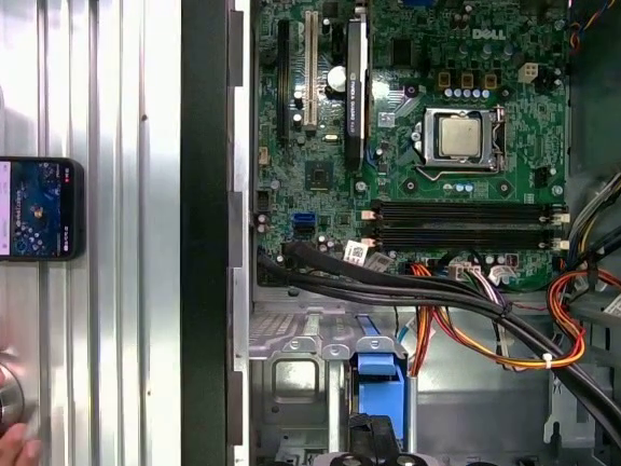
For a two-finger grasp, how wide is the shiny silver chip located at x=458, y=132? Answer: approximately 3.3 cm
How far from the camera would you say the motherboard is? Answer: approximately 33.4 cm
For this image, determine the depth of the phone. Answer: approximately 32.6 cm
